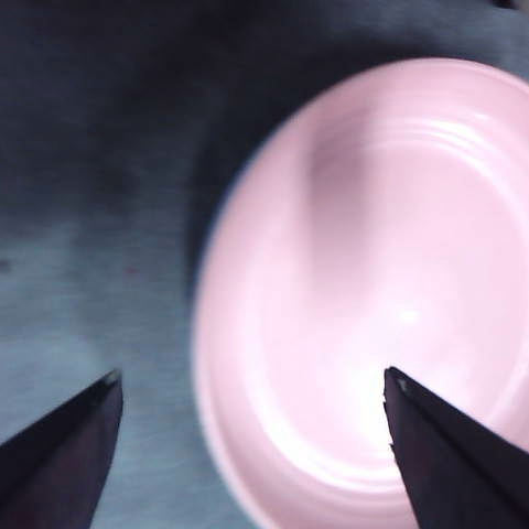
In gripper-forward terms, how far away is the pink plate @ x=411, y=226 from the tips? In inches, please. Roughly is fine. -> Roughly 4 inches
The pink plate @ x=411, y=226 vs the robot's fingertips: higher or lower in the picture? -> Higher
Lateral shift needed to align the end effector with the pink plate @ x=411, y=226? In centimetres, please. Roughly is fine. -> Right 7 centimetres
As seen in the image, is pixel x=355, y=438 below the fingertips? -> Yes
